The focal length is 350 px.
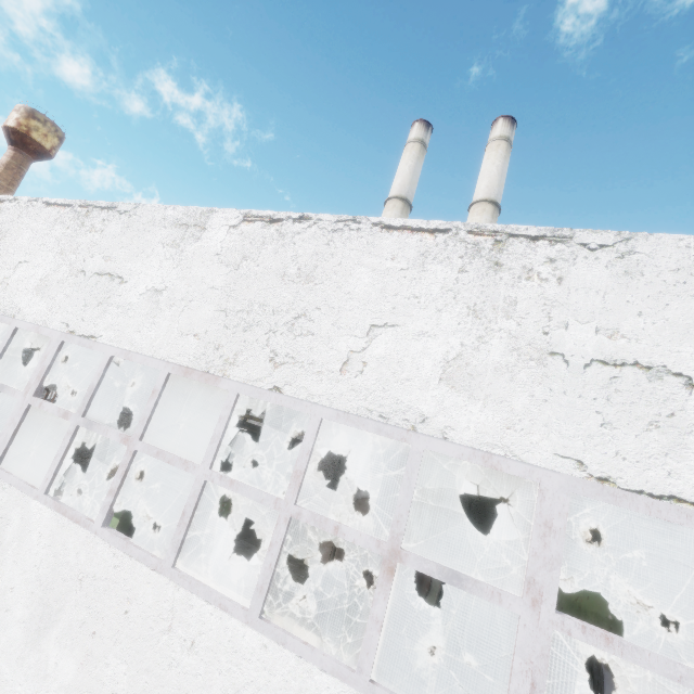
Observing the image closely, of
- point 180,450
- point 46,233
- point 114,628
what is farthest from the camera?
point 180,450

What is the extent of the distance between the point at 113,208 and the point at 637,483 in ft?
30.4

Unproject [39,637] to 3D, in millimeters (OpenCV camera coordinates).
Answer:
(-3928, 3706, 4434)

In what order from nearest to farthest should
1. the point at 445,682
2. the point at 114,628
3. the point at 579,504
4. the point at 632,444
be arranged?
the point at 632,444, the point at 114,628, the point at 445,682, the point at 579,504

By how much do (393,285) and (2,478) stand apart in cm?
685

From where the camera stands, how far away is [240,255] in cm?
558

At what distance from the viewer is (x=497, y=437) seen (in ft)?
12.0

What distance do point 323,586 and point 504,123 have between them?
111ft

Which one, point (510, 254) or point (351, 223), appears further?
point (351, 223)

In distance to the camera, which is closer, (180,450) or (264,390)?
(264,390)

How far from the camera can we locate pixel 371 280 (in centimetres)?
472

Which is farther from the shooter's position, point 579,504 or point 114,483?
point 579,504

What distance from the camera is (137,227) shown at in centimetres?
660

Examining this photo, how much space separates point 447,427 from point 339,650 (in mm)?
7171

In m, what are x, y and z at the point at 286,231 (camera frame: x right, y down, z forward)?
(-0.95, -1.81, 5.45)

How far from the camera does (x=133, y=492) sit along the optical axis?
10.8 meters

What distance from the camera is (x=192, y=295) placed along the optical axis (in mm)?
5598

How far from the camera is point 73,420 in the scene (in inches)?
217

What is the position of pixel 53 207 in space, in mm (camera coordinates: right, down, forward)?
(-6508, -3092, 7699)

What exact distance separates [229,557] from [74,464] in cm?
978

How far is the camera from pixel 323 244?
16.9 ft

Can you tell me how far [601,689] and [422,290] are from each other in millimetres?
9876

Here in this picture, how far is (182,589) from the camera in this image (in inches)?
161
